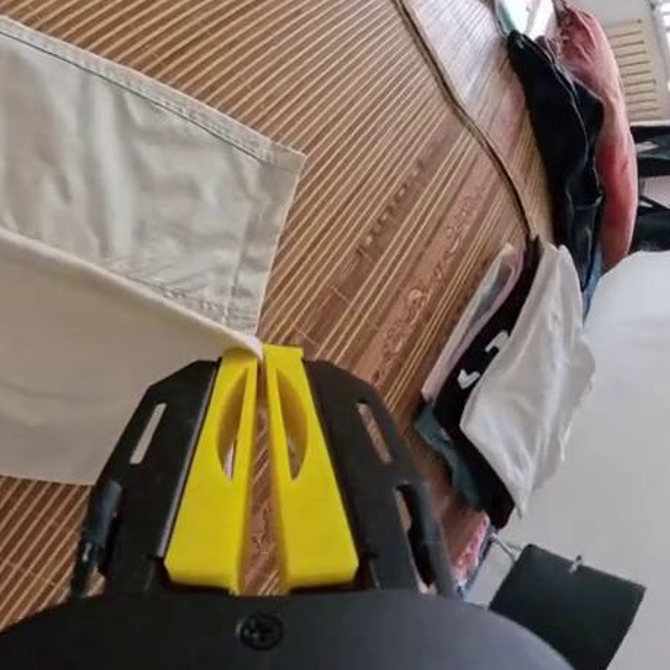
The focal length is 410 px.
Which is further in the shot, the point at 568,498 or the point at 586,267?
the point at 568,498

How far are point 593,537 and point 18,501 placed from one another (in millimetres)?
2420

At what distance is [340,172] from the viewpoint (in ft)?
1.280

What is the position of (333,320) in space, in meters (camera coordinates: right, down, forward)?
(-0.001, -0.014, 0.402)

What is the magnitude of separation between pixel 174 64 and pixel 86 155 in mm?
106

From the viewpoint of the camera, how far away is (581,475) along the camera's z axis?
2.086m

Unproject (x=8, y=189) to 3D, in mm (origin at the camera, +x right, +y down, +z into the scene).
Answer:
(-203, -90, 192)

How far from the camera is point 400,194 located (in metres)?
0.455

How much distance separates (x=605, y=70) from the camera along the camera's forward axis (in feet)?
2.514

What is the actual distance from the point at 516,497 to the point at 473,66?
2.143ft

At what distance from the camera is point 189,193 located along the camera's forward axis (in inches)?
11.04

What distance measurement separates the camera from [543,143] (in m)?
0.691

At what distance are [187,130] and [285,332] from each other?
18.9cm

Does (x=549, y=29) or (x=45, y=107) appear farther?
(x=549, y=29)

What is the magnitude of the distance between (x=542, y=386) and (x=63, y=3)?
2.157ft

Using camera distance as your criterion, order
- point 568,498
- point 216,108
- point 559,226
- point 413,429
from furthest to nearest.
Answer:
point 568,498 → point 559,226 → point 413,429 → point 216,108

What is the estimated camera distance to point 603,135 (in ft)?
2.569

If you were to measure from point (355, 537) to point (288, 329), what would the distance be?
303 millimetres

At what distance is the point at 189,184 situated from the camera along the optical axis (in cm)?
27.9

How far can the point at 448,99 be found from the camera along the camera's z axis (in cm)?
51.5

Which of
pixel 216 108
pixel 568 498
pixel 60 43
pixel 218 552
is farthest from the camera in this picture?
pixel 568 498

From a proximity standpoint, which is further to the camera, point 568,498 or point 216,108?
point 568,498

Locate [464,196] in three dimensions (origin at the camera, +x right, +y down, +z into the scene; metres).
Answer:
(0.184, -0.187, 0.538)
